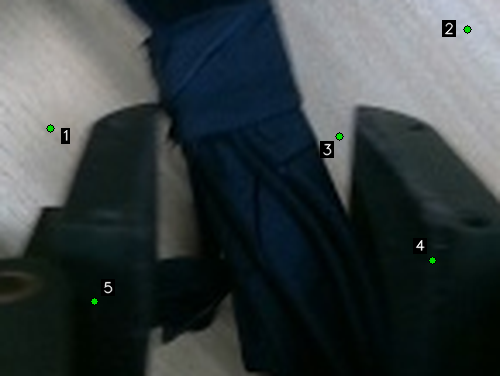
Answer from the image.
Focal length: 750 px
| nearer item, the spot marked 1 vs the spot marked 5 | the spot marked 5 |
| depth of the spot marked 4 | 8 centimetres |
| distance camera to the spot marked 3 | 13 centimetres |
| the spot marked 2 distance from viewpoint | 13 centimetres |
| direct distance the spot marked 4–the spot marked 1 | 7 centimetres |
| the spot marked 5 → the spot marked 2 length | 9 centimetres |
